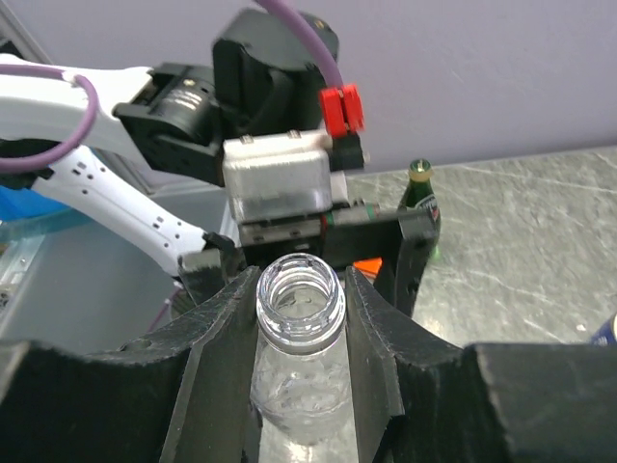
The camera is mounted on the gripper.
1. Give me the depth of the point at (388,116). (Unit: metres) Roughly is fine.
0.67
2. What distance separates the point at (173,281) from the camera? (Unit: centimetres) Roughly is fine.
67
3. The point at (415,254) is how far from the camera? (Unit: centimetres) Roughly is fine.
21
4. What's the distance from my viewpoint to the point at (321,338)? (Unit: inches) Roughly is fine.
5
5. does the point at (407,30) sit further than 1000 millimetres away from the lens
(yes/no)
No.
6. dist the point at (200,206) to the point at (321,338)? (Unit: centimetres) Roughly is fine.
70
